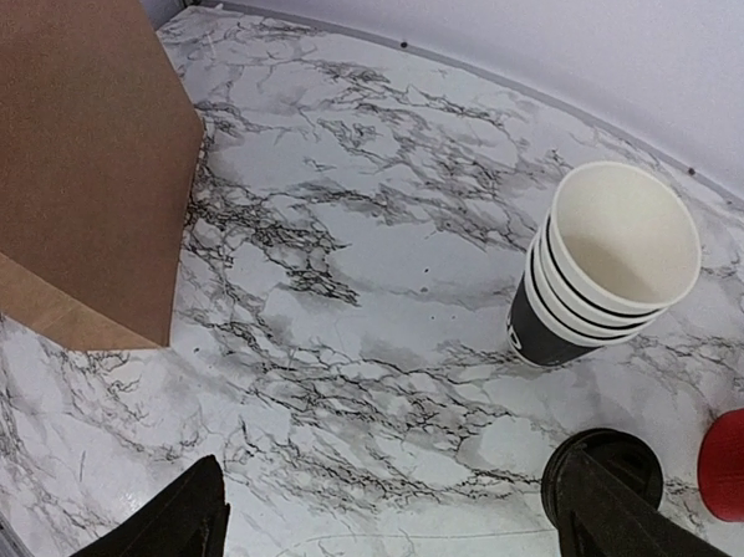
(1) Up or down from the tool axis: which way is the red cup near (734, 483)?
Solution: Down
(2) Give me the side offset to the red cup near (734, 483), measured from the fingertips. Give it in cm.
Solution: Right: 26.9cm
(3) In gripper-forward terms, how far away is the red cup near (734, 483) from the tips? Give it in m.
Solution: 0.068m
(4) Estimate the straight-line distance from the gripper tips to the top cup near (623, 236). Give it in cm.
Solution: 20.5cm
